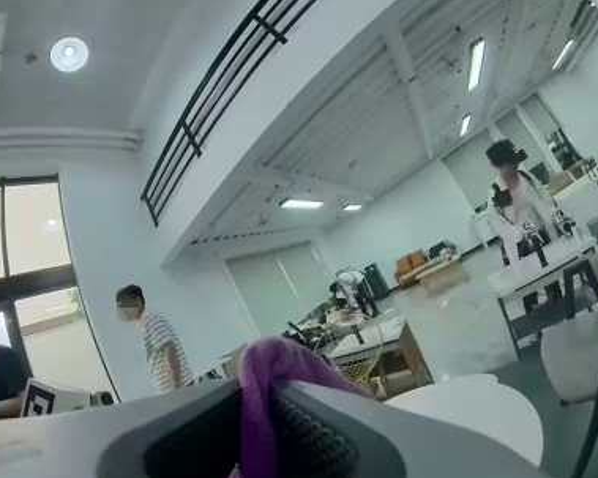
What's the distance to point [366, 346] from the camera position?
173.3 cm
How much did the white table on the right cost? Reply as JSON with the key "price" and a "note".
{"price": null, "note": "The price can't be told from the photo."}
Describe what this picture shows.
A tilted view of a white-walled workspace with an upper railing, where a purple cloth is at the gripper in front, a person in a striped top stands on the left, and another person wearing a headset stands at a table on the right.
Could you work out the distance between point [306, 415] and the cloth at pixel [261, 475]?
4.4 cm
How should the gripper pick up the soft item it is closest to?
Pinch a fold gently, then lift slowly.
Given point [125, 172] and point [240, 442], return the one closer to the camera.
point [240, 442]
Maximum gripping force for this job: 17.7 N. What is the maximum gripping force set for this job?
The maximum gripping force is 17.7 N.
Is the cloth at pixel [261, 475] less than 3.4 cm out from the lens? Reply YES or NO.
NO
